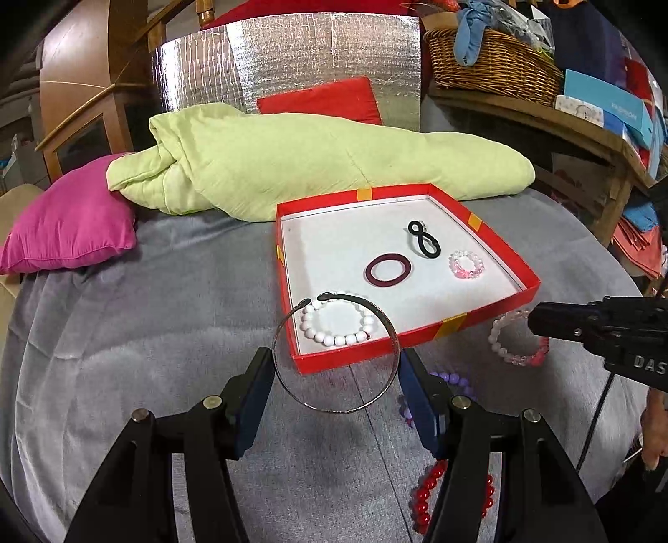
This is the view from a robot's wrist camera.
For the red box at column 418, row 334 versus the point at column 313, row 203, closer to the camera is the red box at column 418, row 334.
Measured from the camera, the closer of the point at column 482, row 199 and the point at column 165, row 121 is the point at column 165, row 121.
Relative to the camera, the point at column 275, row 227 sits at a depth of 39 centimetres.
